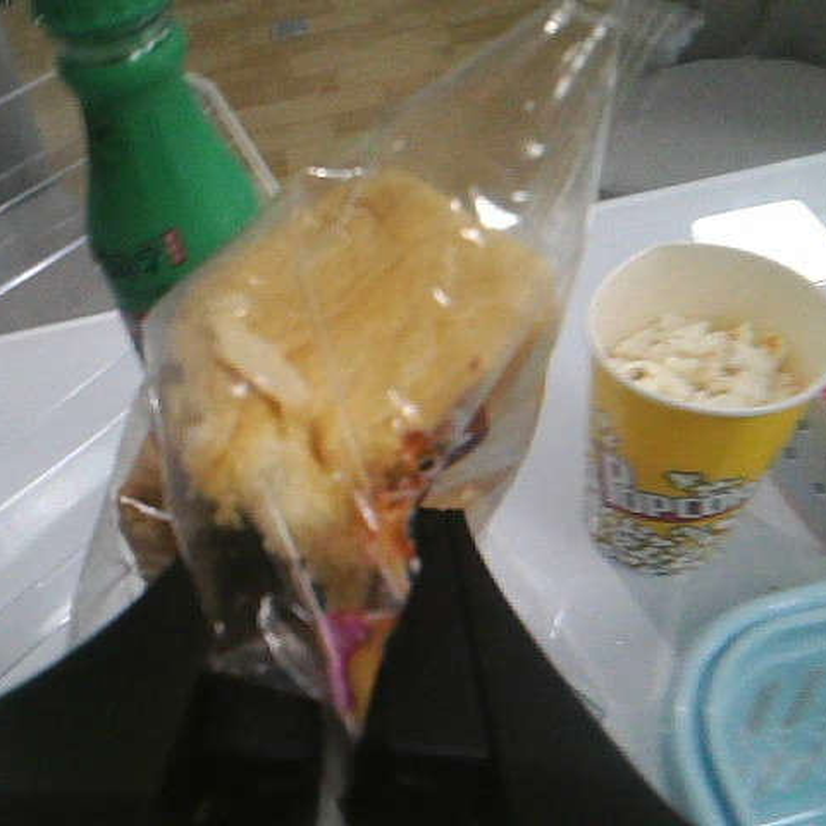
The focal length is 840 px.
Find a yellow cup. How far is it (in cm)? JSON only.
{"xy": [675, 465], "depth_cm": 42.9}
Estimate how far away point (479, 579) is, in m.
0.099
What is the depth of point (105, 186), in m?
0.291
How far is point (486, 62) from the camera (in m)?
0.170
